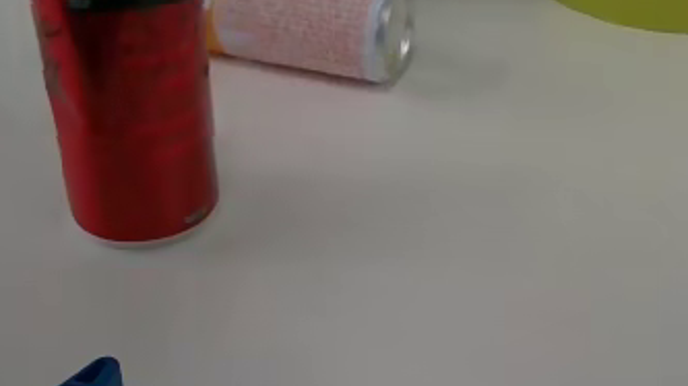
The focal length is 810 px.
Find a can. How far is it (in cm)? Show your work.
Position in the image: (120, 34)
Edges: (48, 90), (207, 64)
Size in pixels = sqrt((207 - 48)^2 + (90 - 64)^2) = 161 px
Actual size ≈ 5.0 cm
Depth = focal length * actual size / size in pixels = 810 * 5.0 / 161 = 25.2 cm
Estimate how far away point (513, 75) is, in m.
0.424
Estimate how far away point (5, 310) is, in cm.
25.7
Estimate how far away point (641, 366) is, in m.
0.255
